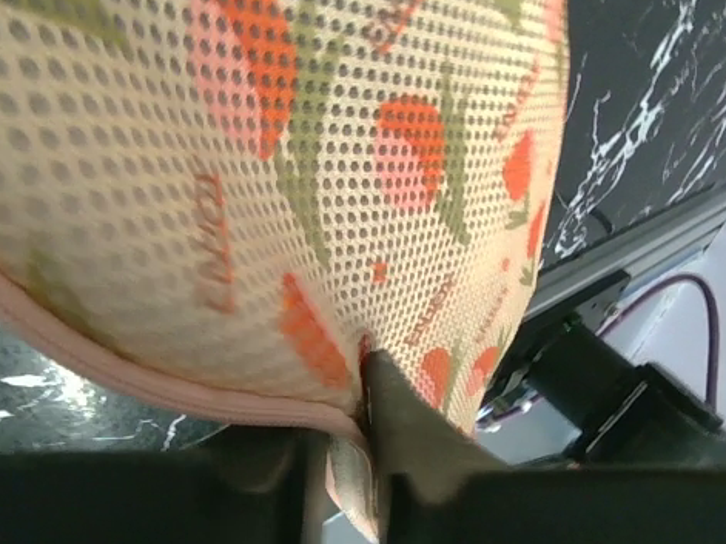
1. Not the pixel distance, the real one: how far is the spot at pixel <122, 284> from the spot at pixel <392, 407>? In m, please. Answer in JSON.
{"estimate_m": 0.047}
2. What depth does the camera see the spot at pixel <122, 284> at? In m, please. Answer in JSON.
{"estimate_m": 0.082}
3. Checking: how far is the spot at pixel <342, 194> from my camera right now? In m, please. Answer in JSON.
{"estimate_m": 0.126}
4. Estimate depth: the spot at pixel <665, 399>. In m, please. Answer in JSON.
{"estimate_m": 0.376}
